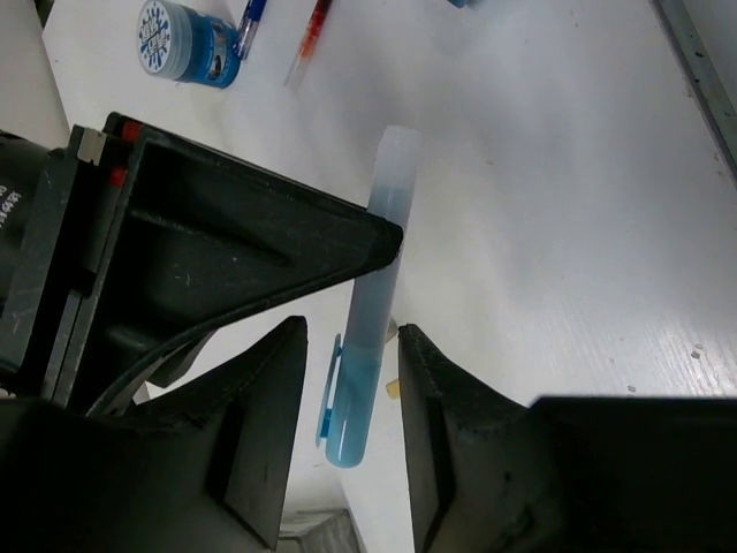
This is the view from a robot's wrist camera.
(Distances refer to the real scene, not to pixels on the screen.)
1. Point (209, 176) to point (560, 387), how far? Roughly is fine.
250 mm
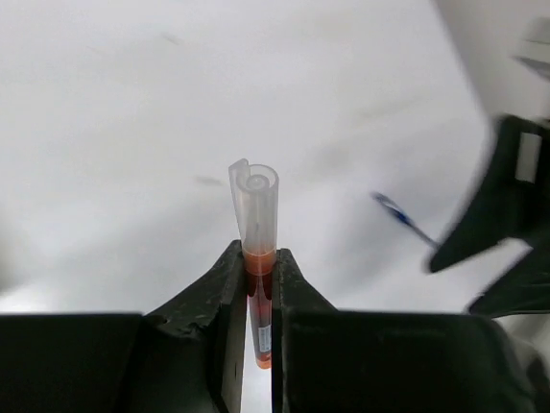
2. Point (325, 12) to point (217, 52), how far? Roughly is fine.
205 mm
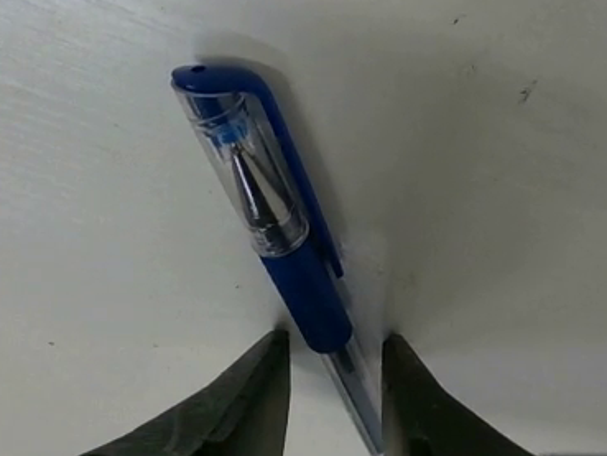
3. Point (51, 267) to point (588, 341), how far? Roughly is fine.
114 mm
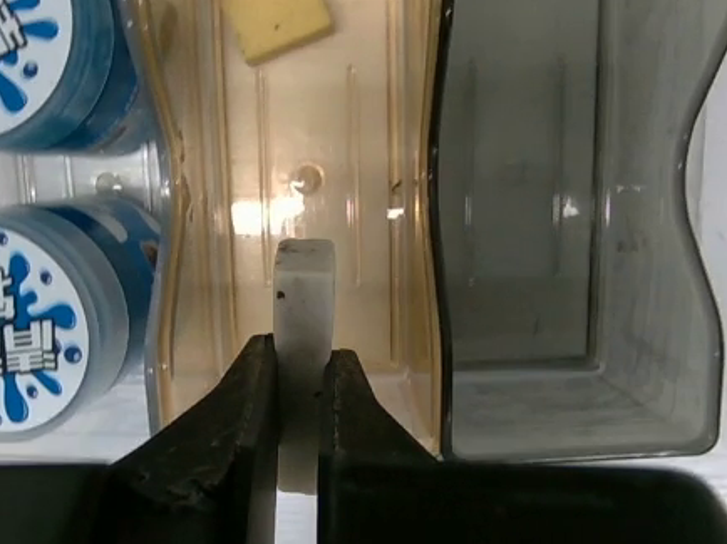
4. Point (722, 154) to point (12, 129), how far? Roughly is fine.
231 mm
